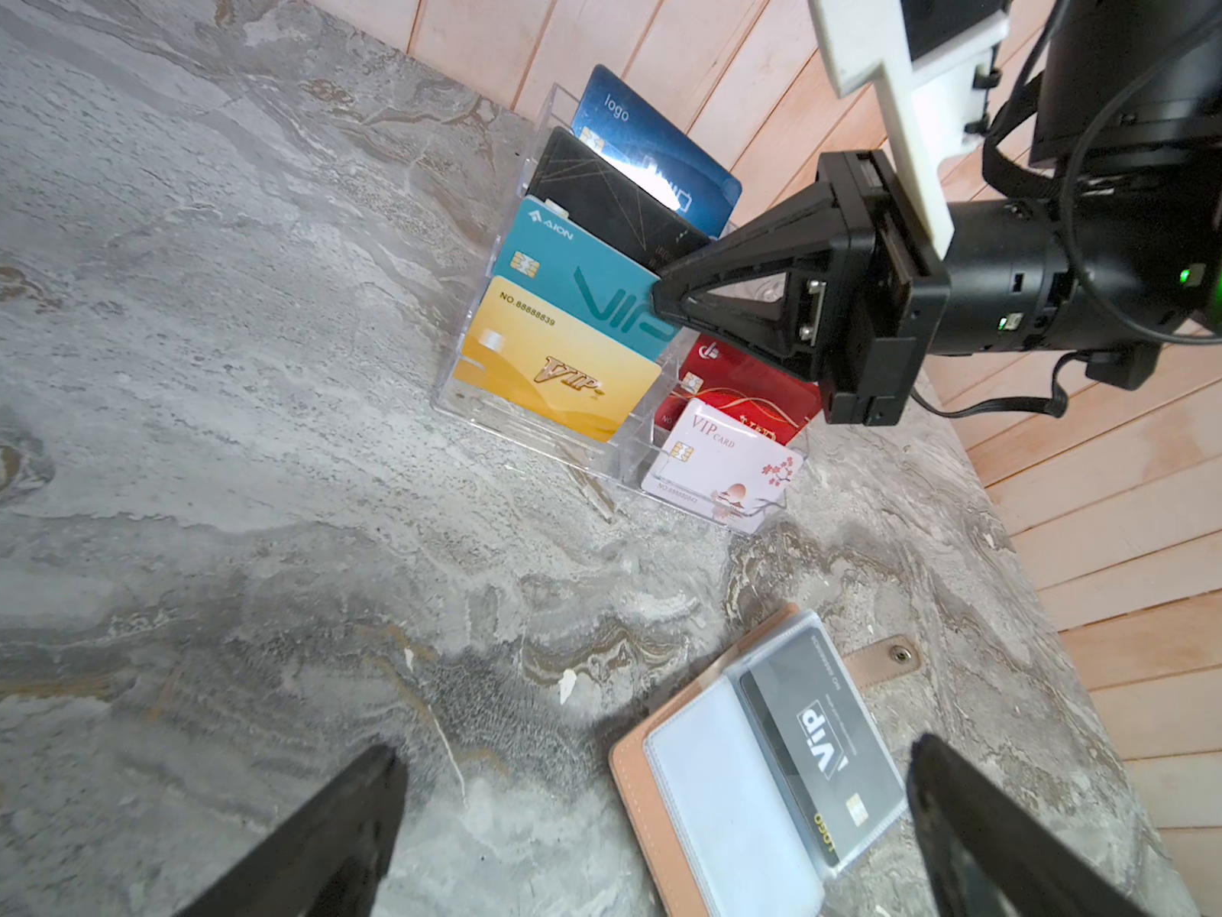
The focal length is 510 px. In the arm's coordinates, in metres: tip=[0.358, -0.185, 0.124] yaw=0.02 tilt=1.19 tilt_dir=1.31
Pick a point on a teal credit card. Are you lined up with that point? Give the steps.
Teal credit card: pixel (557, 259)
Going straight down, the gripper lands at: (451, 820)
Error right in the image ≈ -0.020 m, ignoring height (the point only appears right of the landing spot because of the viewpoint)
Error up in the image ≈ 0.180 m
Image right, in the arm's axes = (cos(yaw), sin(yaw)) = (cos(0.02), sin(0.02)) = (1.000, 0.020)
Image up, in the arm's axes = (-sin(yaw), cos(yaw)) = (-0.020, 1.000)
Move = error right * image right + error up * image up = -0.020 * (1.000, 0.020) + 0.180 * (-0.020, 1.000) = (-0.024, 0.180) m
Target = tip + move = (0.358, -0.185) + (-0.024, 0.180) = (0.334, -0.005) m
Length of the move = sqrt((-0.024)^2 + 0.180^2) = 0.182 m
Lined up (within 0.02 m)? 0.182 >= 0.02, so no
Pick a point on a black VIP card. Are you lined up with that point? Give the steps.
Black VIP card: pixel (608, 205)
Going straight down, the gripper lands at: (451, 820)
Error right in the image ≈ -0.009 m, ignoring height (the point only appears right of the landing spot because of the viewpoint)
Error up in the image ≈ 0.200 m
Image right, in the arm's axes = (cos(yaw), sin(yaw)) = (cos(0.02), sin(0.02)) = (1.000, 0.020)
Image up, in the arm's axes = (-sin(yaw), cos(yaw)) = (-0.020, 1.000)
Move = error right * image right + error up * image up = -0.009 * (1.000, 0.020) + 0.200 * (-0.020, 1.000) = (-0.013, 0.200) m
Target = tip + move = (0.358, -0.185) + (-0.013, 0.200) = (0.345, 0.015) m
Length of the move = sqrt((-0.013)^2 + 0.200^2) = 0.200 m
Lined up (within 0.02 m)? 0.200 >= 0.02, so no
